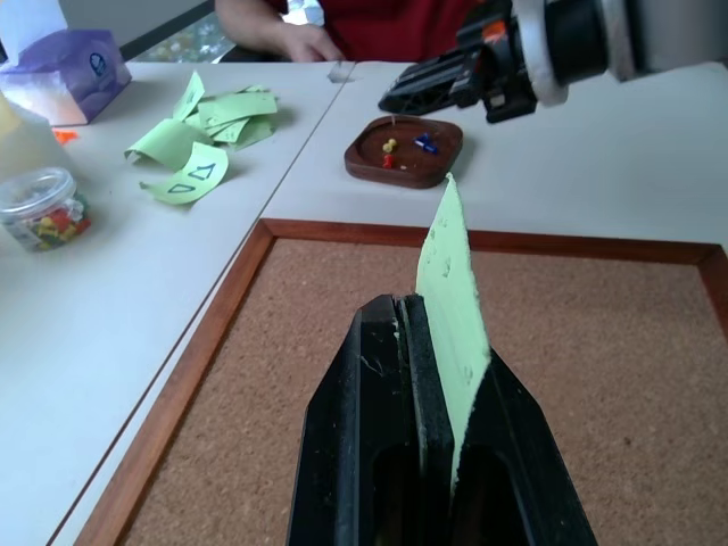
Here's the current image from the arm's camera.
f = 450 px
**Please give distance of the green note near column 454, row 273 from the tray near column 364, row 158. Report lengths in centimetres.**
~32.3 cm

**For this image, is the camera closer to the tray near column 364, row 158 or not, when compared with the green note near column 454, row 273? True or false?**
false

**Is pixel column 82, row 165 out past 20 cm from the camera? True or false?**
true

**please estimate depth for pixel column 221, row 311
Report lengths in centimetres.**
~26.6 cm

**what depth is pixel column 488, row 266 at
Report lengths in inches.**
~10.8 in

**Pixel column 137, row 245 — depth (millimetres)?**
~350 mm

